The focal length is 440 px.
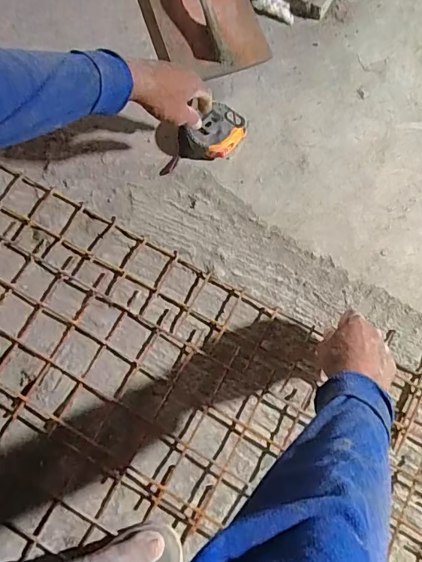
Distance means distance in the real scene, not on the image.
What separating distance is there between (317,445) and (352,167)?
1.430 feet

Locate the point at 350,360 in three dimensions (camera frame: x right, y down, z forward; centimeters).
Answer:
(14.6, 8.2, 46.2)

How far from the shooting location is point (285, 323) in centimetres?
63.1

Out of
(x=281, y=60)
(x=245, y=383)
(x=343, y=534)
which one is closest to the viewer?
(x=343, y=534)

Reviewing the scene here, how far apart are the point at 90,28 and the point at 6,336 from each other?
0.520 m

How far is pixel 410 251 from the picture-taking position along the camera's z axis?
0.619 m

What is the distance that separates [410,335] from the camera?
23.86 inches

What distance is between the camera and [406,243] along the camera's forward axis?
2.038 feet

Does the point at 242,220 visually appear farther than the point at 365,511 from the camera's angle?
Yes

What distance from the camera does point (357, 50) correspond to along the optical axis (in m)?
0.683

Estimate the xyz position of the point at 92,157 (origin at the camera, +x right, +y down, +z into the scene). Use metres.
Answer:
(-0.181, -0.193, 0.692)

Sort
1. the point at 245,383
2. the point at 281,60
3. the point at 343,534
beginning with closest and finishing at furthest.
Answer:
the point at 343,534 → the point at 245,383 → the point at 281,60

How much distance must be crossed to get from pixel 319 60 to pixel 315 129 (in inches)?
5.08

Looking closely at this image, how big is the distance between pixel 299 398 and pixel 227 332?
0.134 m

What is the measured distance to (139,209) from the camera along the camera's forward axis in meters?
0.677

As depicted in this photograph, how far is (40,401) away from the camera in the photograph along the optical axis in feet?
2.091

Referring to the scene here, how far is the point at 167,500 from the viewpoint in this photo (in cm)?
59.8

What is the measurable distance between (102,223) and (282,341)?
0.320 metres

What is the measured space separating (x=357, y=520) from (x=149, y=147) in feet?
1.844

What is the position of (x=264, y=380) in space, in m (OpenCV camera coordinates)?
(0.076, 0.135, 0.624)

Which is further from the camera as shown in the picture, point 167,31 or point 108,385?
point 167,31

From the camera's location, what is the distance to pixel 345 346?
1.570 feet

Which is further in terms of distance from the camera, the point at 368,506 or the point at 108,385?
the point at 108,385
